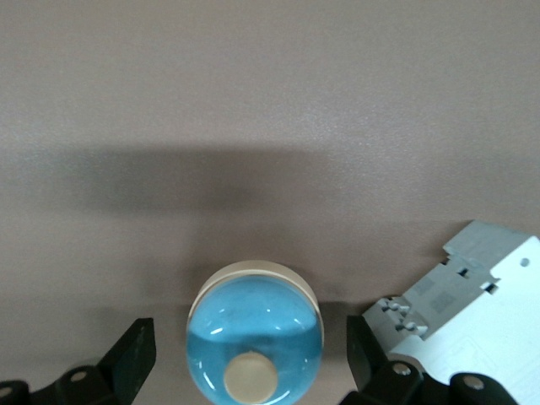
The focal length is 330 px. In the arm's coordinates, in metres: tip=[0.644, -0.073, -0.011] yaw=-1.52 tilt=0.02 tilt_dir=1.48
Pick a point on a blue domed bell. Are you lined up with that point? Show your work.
Blue domed bell: pixel (254, 338)
Where the gripper would land: (250, 322)
Offset right in the image ≈ 0.006 m
Offset up in the image ≈ 0.013 m (measured parallel to the ground, though from here the point appears below the landing spot)
Image right, in the arm's axes = (cos(yaw), sin(yaw)) = (cos(-1.52), sin(-1.52)) = (0.051, -0.999)
Image up, in the arm's axes = (-sin(yaw), cos(yaw)) = (0.999, 0.051)
Move = offset right × image right + offset up × image up = 0.006 × (0.051, -0.999) + 0.013 × (0.999, 0.051) = (0.013, -0.005) m
New position = tip + move = (0.644, -0.073) + (0.013, -0.005) = (0.657, -0.078) m
Distance to move = √(0.013² + (-0.005)²) = 0.014 m
Lined up (within 0.02 m)? 0.014 < 0.02, so yes
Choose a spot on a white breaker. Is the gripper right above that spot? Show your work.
White breaker: pixel (472, 305)
Where the gripper would land: (250, 322)
Offset right in the image ≈ 0.086 m
Offset up in the image ≈ 0.026 m
Image right, in the arm's axes = (cos(yaw), sin(yaw)) = (cos(-1.52), sin(-1.52)) = (0.051, -0.999)
Image up, in the arm's axes = (-sin(yaw), cos(yaw)) = (0.999, 0.051)
Move = offset right × image right + offset up × image up = 0.086 × (0.051, -0.999) + 0.026 × (0.999, 0.051) = (0.030, -0.085) m
New position = tip + move = (0.644, -0.073) + (0.030, -0.085) = (0.674, -0.158) m
Distance to move = √(0.030² + (-0.085)²) = 0.090 m
Lined up (within 0.02 m)? 0.090 ≥ 0.02, so no
